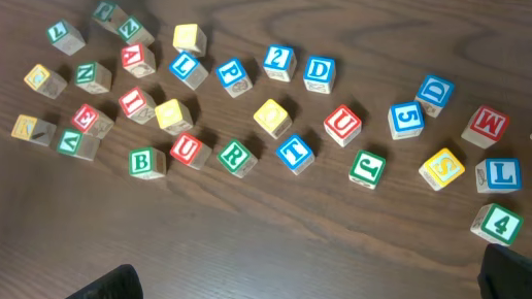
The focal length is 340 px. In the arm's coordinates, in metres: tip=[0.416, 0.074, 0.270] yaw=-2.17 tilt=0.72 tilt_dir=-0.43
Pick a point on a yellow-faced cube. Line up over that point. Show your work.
Yellow-faced cube: at (441, 168)
Going straight down, the gripper lands at: (338, 263)
Offset right in the picture: about 0.106 m
Offset up in the picture: about 0.093 m
Picture right, in the arm's axes = (cos(yaw), sin(yaw)) = (cos(-2.17), sin(-2.17)) = (-0.564, -0.826)
Picture up, in the arm's axes = (-sin(yaw), cos(yaw)) = (0.826, -0.564)
Move = offset right * picture right + offset up * picture up = 0.106 * (-0.564, -0.826) + 0.093 * (0.826, -0.564) = (0.017, -0.140) m
Target = tip + move = (0.416, 0.074) + (0.017, -0.140) = (0.433, -0.066) m
Distance to move = sqrt(0.017^2 + (-0.140)^2) = 0.141 m
Already lined up (within 0.02 m)? 0.141 >= 0.02, so no
